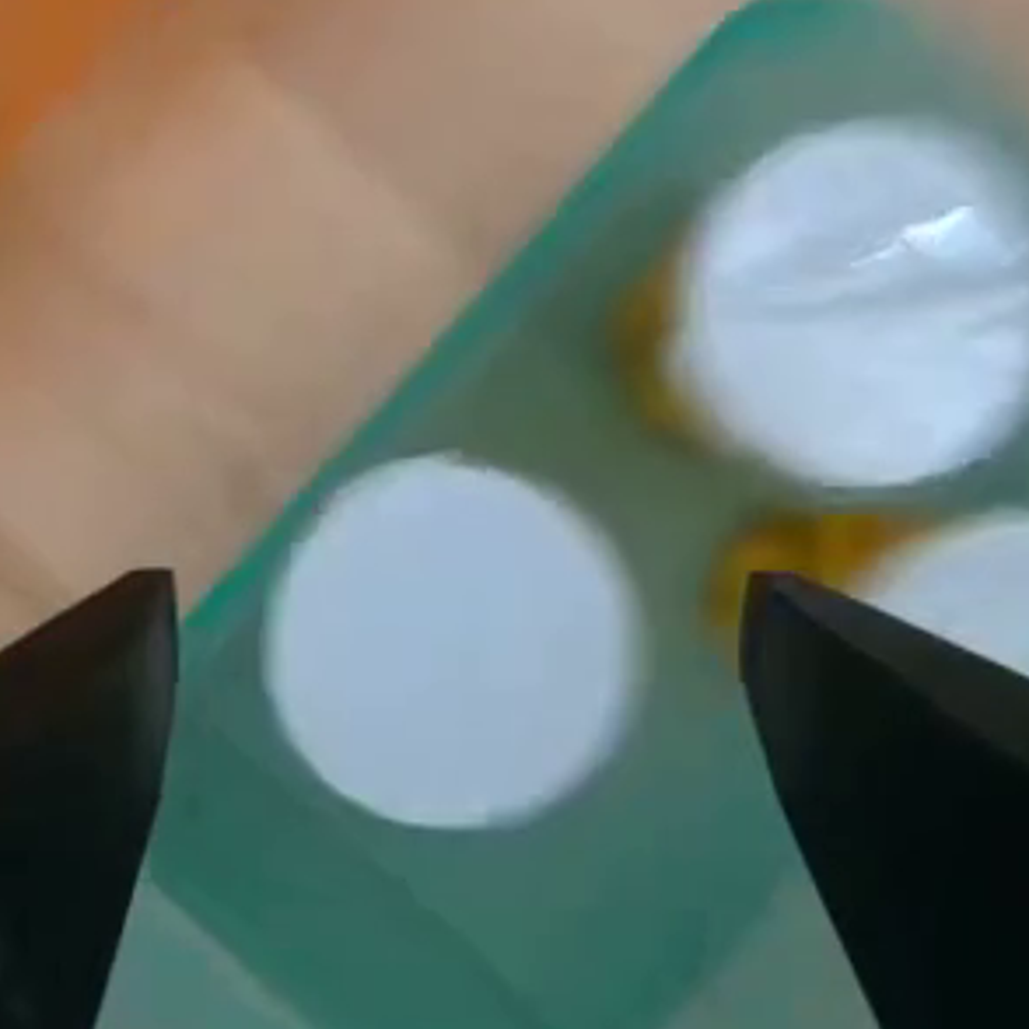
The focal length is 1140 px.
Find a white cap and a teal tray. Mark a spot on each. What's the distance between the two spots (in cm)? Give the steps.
White cap: at (456, 610), depth: about 13.3 cm
Teal tray: at (558, 929), depth: about 20.4 cm
Difference across the image: about 7.4 cm
Depth difference = 20.4 - 13.3 = 7.1 cm
Straight-line distance = sqrt(difference across the image^2 + depth difference^2) = sqrt(7.4^2 + 7.1^2) = 10.3 cm
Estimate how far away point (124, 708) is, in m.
0.086
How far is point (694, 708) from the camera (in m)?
0.203
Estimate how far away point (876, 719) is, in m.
0.083
